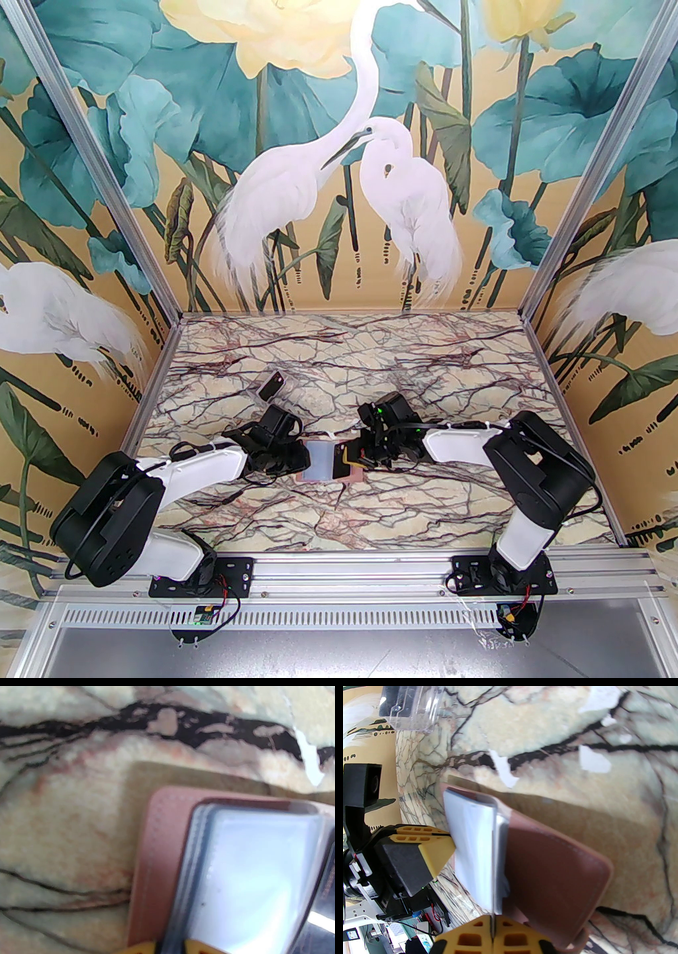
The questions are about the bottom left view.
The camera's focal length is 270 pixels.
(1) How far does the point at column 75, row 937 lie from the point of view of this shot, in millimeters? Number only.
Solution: 81
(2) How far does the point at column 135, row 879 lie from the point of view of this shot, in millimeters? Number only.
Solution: 83
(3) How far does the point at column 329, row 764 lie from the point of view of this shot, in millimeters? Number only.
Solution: 114
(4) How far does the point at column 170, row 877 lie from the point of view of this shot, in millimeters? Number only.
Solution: 83
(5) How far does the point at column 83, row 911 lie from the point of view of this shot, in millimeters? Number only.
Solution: 81
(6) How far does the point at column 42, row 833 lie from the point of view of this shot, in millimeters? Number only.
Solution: 70
